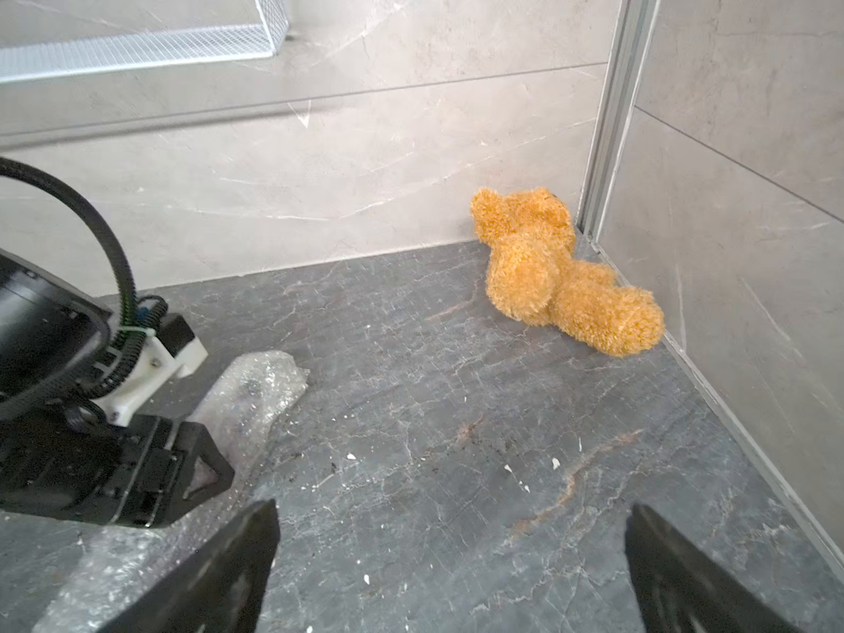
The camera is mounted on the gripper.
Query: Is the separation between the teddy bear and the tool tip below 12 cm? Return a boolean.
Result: False
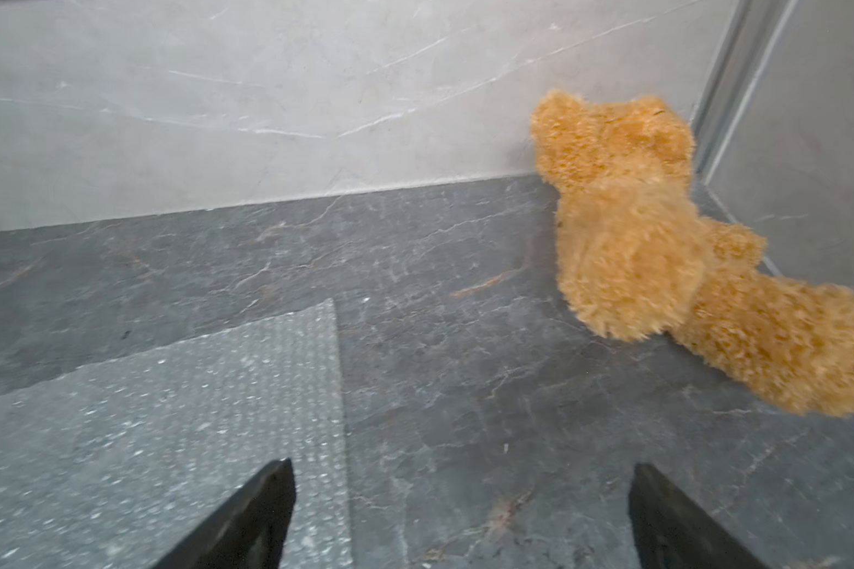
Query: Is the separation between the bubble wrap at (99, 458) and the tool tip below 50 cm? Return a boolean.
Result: True
